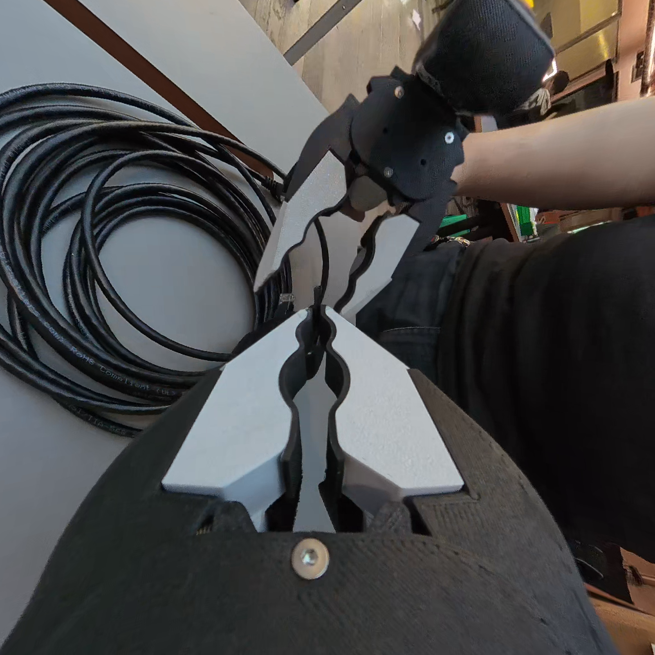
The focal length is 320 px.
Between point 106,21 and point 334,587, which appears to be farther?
point 106,21

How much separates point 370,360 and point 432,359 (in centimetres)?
28.7

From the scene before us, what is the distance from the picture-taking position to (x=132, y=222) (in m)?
0.207

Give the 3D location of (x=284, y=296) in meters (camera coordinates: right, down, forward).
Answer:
(-0.034, -0.024, 0.248)

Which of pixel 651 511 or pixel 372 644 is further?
pixel 651 511

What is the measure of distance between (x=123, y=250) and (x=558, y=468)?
1.266ft

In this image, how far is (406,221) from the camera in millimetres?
218

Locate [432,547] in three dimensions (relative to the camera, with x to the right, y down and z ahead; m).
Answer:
(0.017, 0.036, 0.050)

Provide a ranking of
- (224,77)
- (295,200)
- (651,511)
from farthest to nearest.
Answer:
1. (224,77)
2. (651,511)
3. (295,200)

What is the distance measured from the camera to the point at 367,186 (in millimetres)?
232

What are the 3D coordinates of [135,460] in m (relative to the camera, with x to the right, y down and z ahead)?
(-0.043, 0.029, 0.068)

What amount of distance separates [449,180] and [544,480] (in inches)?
11.02

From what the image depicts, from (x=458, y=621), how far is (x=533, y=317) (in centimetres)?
32.3

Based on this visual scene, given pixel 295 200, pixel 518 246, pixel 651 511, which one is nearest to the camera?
pixel 295 200

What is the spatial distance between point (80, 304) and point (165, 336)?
5.2 centimetres

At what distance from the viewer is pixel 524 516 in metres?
0.059

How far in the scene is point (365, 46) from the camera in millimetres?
2542

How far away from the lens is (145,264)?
0.209 metres

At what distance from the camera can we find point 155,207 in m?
0.213

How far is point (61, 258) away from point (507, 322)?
366mm

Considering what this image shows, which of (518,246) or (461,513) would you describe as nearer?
(461,513)

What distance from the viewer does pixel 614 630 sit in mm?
1493

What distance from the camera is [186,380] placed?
0.191 metres
